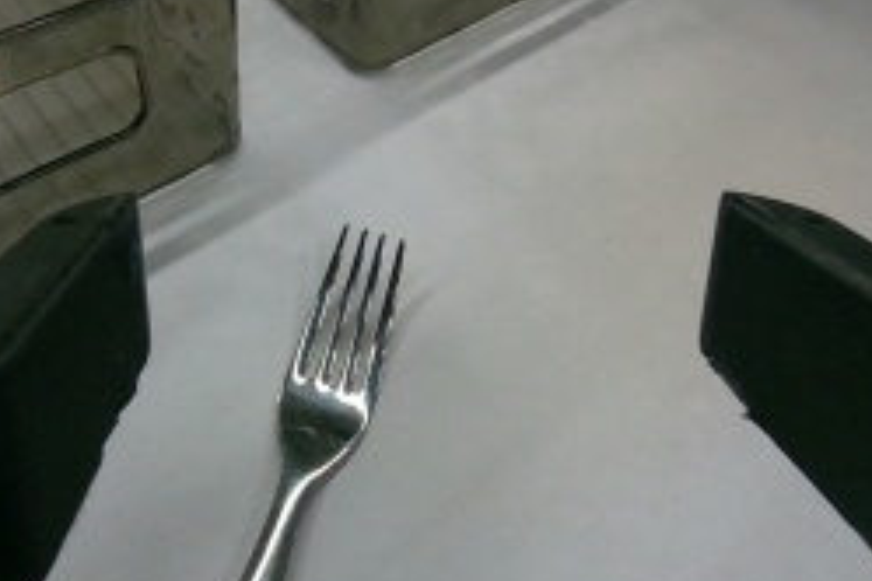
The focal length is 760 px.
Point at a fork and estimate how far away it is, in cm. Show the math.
Position in the image: (334, 376)
Edges: (281, 410), (366, 431)
Size in pixels = sqrt((366 - 281)**2 + (431 - 410)**2) = 88 px
Actual size ~ 2.2 cm
Distance from the camera = focal length * actual size / size in pixels = 760 * 2.2 / 88 = 19.0 cm
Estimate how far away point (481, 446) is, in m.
0.192
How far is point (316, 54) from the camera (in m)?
0.284
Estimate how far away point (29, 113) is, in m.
0.250
